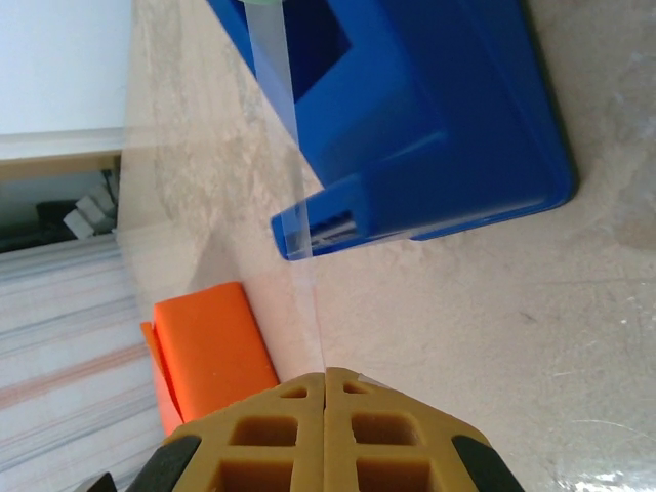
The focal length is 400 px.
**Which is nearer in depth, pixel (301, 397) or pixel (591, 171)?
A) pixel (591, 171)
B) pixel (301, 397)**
B

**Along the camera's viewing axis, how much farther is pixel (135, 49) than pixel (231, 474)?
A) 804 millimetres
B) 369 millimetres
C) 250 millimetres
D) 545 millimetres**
B

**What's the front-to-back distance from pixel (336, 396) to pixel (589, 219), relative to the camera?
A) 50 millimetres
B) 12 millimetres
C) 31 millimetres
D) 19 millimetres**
C

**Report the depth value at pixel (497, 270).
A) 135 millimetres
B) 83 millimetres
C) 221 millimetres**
A

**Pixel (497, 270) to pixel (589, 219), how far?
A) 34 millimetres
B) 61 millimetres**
A

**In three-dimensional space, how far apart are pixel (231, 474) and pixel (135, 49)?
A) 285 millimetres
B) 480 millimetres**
B

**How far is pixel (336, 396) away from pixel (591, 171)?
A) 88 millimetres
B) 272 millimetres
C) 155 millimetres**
A

